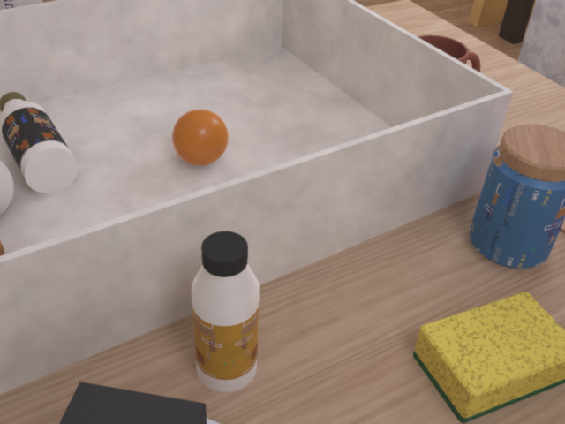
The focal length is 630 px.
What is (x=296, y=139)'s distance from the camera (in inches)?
28.87

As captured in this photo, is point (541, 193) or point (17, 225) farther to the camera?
point (17, 225)

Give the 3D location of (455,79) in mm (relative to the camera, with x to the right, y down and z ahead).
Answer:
(178, -136, 649)

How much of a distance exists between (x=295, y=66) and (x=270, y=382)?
51.5 cm

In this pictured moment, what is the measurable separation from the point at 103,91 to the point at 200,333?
0.46 metres

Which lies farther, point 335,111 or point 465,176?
point 335,111

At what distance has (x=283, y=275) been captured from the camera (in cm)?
56.6

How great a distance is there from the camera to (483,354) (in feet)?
1.52

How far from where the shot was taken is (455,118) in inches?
22.58

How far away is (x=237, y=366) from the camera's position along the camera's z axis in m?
0.45

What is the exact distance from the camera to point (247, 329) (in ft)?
1.42

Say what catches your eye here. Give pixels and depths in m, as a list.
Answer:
- sponge [495,355]: 0.462 m
- jar [527,194]: 0.529 m

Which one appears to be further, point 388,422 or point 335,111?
point 335,111

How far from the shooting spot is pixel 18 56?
0.72m

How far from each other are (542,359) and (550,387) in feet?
0.12

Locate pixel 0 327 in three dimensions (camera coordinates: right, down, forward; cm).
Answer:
(-19.0, 7.7, 42.5)

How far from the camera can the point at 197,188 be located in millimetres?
653

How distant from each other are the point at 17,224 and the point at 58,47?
0.831 ft
